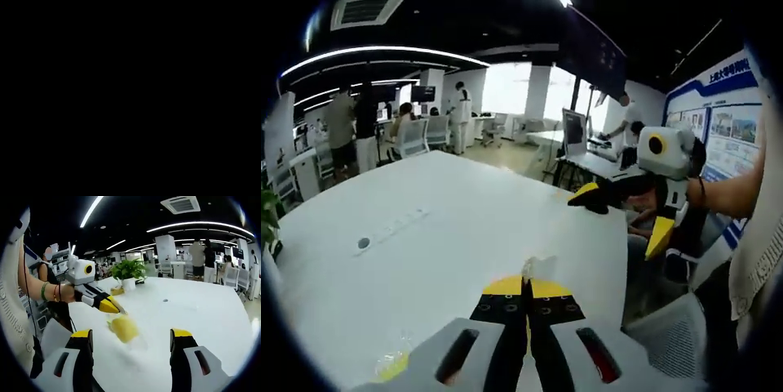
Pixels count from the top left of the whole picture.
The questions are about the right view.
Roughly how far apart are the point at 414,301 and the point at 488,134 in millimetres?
4740

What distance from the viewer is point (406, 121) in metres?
1.722

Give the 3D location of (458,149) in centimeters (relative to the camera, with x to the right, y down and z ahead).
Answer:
(-144.4, -99.5, 346.0)

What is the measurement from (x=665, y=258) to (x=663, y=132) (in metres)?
1.005

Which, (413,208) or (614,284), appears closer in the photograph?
(614,284)

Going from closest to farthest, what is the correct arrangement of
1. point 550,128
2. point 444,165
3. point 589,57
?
point 589,57
point 444,165
point 550,128

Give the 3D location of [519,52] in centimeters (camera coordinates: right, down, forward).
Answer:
(-16.1, -366.0, 327.1)

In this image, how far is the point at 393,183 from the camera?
0.585m

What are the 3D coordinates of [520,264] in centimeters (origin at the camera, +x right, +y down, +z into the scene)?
(-1.2, 15.2, 36.5)

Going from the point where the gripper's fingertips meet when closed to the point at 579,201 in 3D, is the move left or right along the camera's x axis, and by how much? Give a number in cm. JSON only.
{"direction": "right", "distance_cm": 7.4}

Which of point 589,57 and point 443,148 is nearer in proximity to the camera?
point 589,57

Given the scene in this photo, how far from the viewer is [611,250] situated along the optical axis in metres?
0.432

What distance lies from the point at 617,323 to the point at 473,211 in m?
0.489

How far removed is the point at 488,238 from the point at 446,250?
0.368ft

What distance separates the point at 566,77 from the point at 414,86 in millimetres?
3878

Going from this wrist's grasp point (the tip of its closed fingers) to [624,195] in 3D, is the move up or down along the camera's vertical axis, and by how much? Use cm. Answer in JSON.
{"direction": "up", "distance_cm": 5.1}

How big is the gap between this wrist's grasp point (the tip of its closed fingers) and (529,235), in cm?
33.5

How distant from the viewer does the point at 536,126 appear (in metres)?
4.546

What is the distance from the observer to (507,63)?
435.8 centimetres

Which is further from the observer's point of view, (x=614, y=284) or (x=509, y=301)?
(x=614, y=284)

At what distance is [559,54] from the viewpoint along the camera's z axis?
49.5 centimetres

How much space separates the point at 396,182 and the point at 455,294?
1.928ft

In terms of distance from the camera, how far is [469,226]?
451mm

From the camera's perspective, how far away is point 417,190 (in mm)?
572

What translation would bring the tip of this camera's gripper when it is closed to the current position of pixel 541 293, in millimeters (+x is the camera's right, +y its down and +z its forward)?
(11, 0, -44)

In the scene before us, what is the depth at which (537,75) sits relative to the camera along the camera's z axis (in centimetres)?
419.9

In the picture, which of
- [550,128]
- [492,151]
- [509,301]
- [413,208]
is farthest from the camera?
[550,128]
